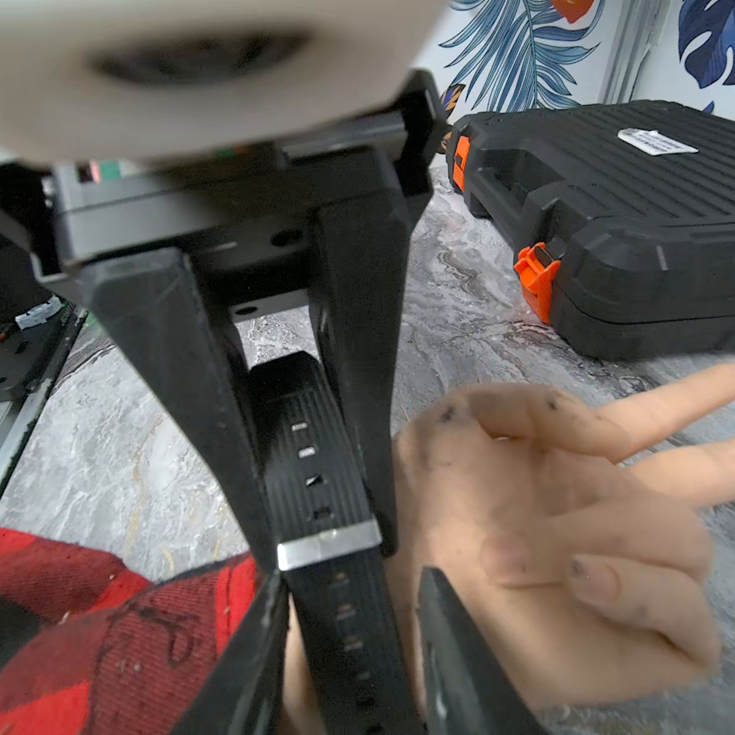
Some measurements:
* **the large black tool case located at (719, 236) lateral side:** Right.
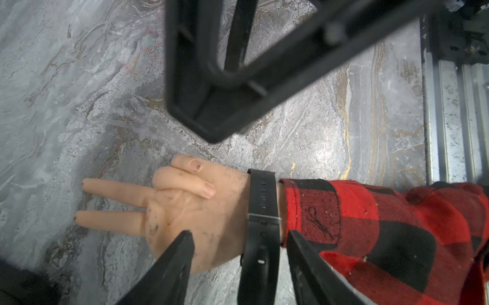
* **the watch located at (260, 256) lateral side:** Right.
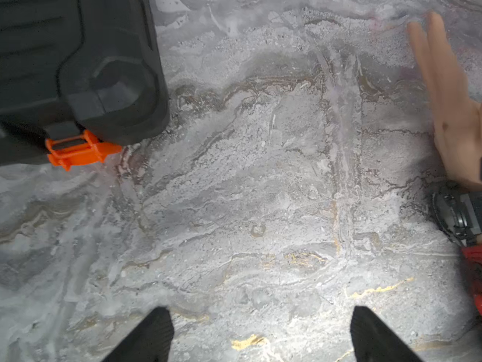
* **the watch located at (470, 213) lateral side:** Right.
